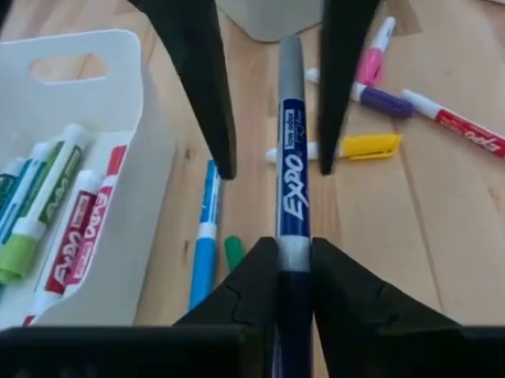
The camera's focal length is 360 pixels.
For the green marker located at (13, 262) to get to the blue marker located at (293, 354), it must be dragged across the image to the right.
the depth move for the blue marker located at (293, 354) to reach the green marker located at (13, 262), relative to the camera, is farther
